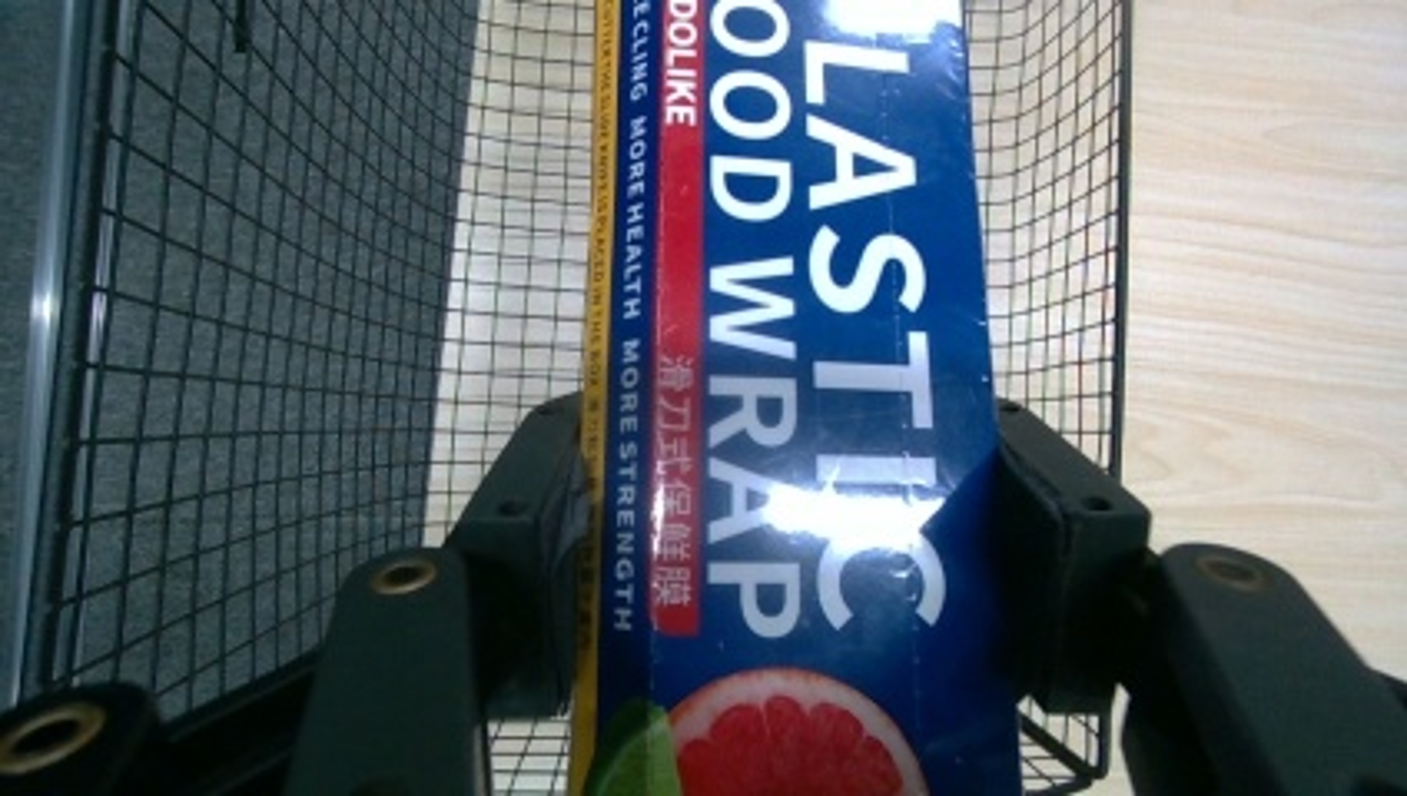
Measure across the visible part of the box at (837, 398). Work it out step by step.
Actual size: about 4.6 cm
Edge pixels: (608, 398), (993, 398)
Size in pixels = 993 - 608 = 385 px
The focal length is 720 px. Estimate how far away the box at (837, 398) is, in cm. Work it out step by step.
Distance from the camera = focal length * actual size / size in pixels = 720 * 4.6 / 385 = 8.6 cm
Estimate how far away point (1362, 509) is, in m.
0.37
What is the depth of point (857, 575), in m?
0.08
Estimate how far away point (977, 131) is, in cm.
36.4
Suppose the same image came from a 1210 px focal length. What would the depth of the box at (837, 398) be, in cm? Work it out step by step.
Distance from the camera = focal length * actual size / size in pixels = 1210 * 4.6 / 385 = 14.5 cm
